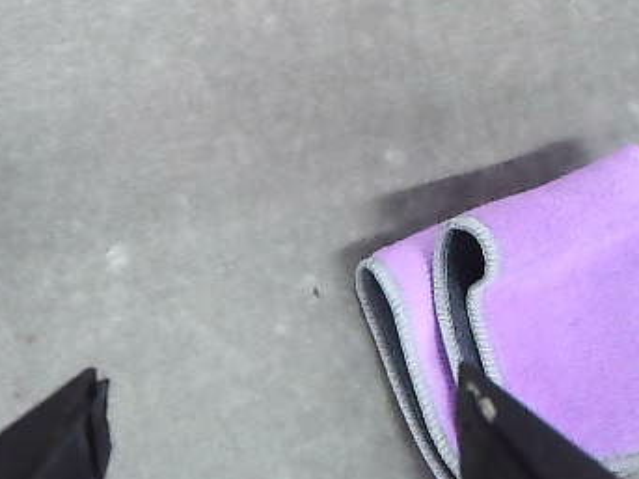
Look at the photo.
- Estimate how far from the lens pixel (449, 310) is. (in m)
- 0.34 metres
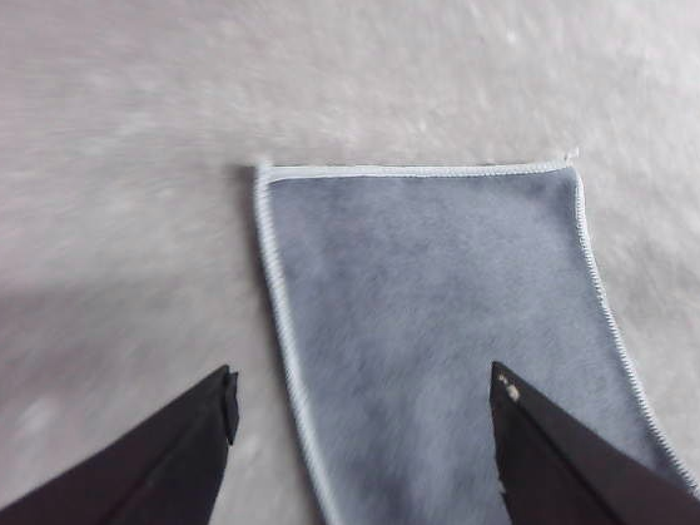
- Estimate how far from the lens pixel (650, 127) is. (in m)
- 0.55 metres
